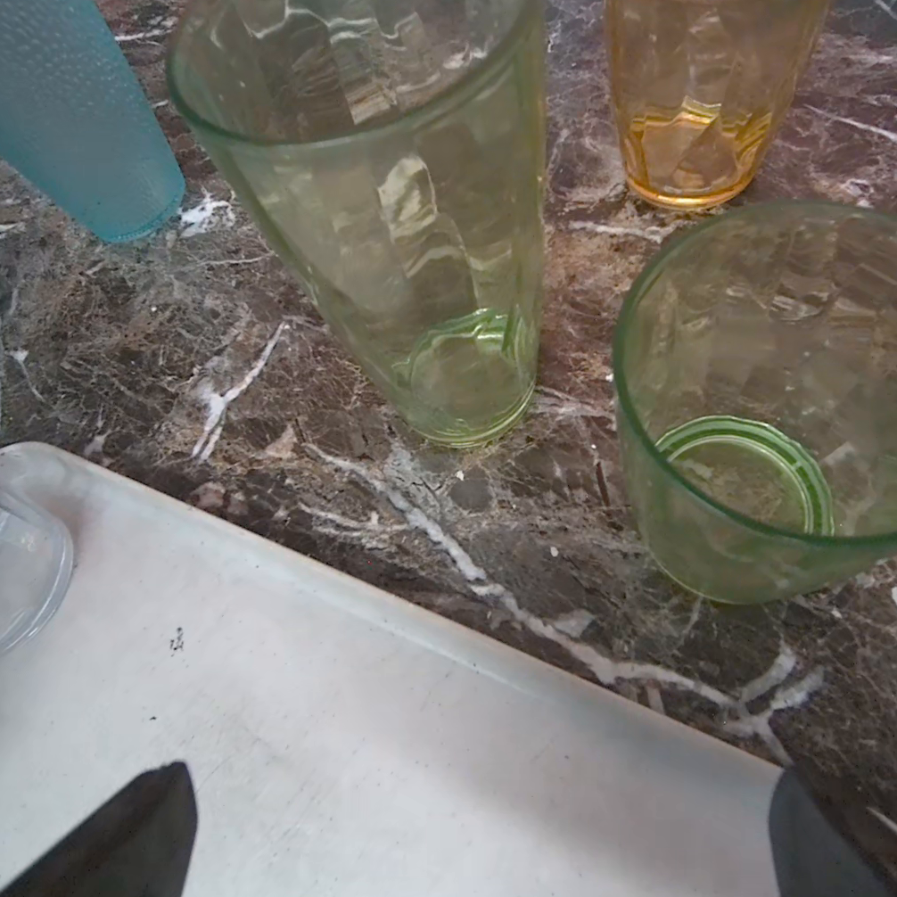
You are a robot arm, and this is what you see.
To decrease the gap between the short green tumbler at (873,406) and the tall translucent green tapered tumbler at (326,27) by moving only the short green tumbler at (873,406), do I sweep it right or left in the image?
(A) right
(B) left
(B) left
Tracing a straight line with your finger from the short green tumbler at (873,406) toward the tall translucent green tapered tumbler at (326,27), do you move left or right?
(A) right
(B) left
(B) left
